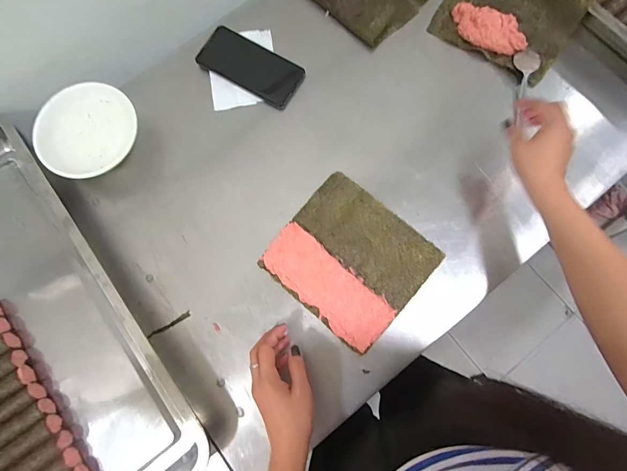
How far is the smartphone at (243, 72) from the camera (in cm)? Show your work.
Opposite edges: (205, 43), (296, 91)
Real size across the view ≈ 16.6 cm
Size in the image = √((296 − 205)² + (91 − 43)²) = 103 px
Focal length ≈ 350 px
Distance = focal length × real size / size in the image = 350 × 16.6 / 103 = 56.4 cm
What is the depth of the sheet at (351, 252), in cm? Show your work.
Opposite edges: (294, 215), (404, 306)
Real size across the view ≈ 20.3 cm
Size in the image = √((404 − 294)² + (306 − 215)²) = 143 px
Distance = focal length × real size / size in the image = 350 × 20.3 / 143 = 49.7 cm
